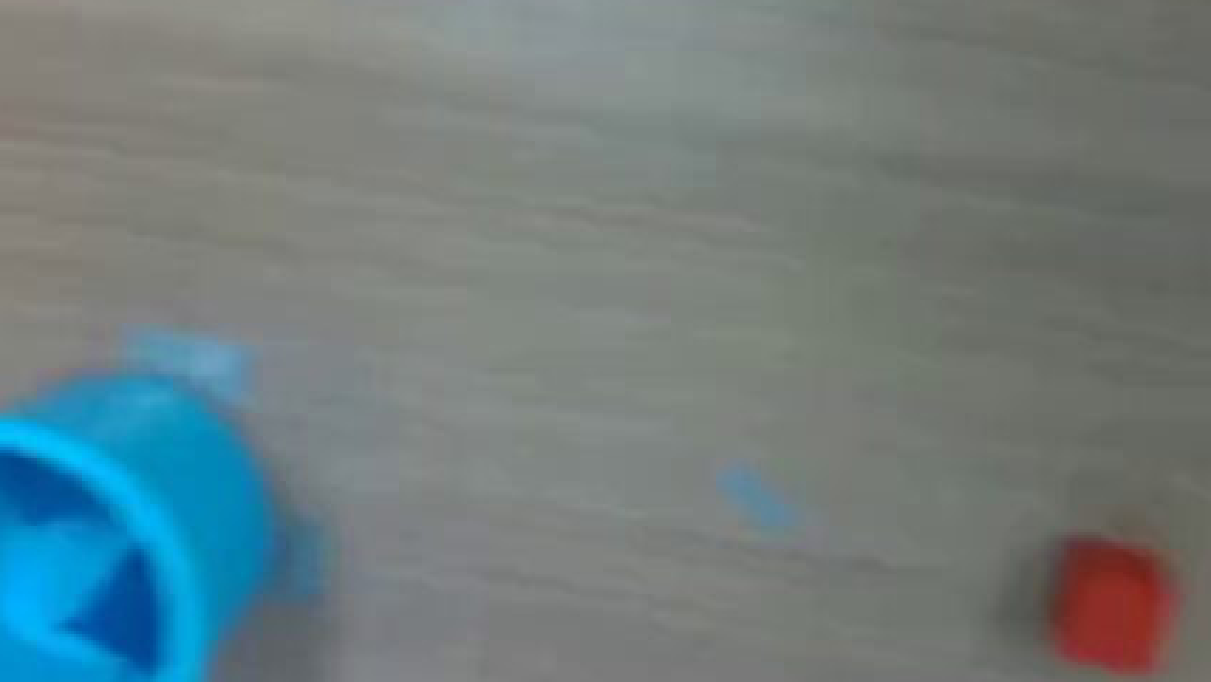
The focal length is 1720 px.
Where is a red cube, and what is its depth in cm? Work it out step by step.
Position in the image: (1119, 590)
Endpoints: (1100, 665), (1126, 546)
Apparent span = sqrt((1126 - 1100)^2 + (665 - 546)^2) = 122 px
Actual span: about 3.2 cm
Distance from the camera = focal length * actual span / apparent span = 1720 * 3.2 / 122 = 45.1 cm
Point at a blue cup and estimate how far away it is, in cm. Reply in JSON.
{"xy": [86, 524], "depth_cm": 47.2}
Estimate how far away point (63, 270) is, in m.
0.465
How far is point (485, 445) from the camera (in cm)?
47.1
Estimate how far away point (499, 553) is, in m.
0.478
